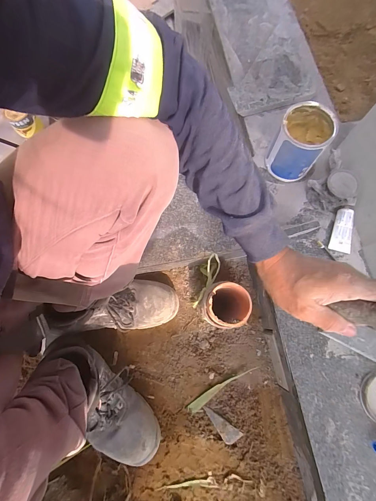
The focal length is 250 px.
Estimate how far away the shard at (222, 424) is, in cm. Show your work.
Endpoints: (203, 407), (242, 437)
Physical size ≈ 10.3 cm
Size in pixels = sqrt((242 - 203)^2 + (437 - 407)^2) = 49 px
Distance from the camera = focal length * physical size / size in pixels = 250 * 10.3 / 49 = 52.6 cm
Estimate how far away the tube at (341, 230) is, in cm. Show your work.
Endpoints: (344, 207), (339, 252)
Physical size ≈ 9.7 cm
Size in pixels = sqrt((344 - 339)^2 + (252 - 207)^2) = 45 px
Distance from the camera = focal length * physical size / size in pixels = 250 * 9.7 / 45 = 53.9 cm
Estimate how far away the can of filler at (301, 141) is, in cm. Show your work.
Endpoints: (323, 105), (276, 179)
Physical size ≈ 18.6 cm
Size in pixels = sqrt((323 - 276)^2 + (179 - 105)^2) = 88 px
Distance from the camera = focal length * physical size / size in pixels = 250 * 18.6 / 88 = 52.8 cm
